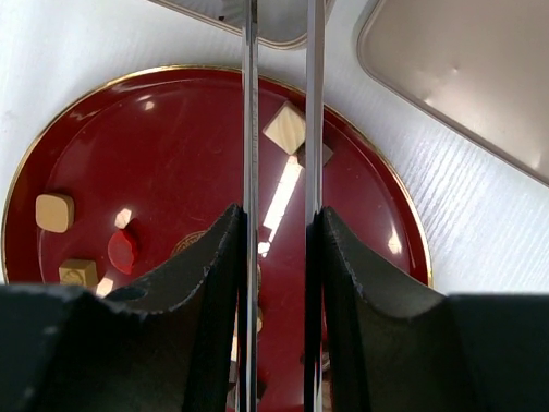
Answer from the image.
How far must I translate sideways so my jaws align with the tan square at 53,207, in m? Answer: left: 0.165
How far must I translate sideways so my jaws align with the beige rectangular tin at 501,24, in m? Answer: right: 0.129
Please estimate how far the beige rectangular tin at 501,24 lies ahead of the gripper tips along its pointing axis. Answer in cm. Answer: 14.5
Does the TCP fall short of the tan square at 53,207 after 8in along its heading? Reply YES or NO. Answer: NO.
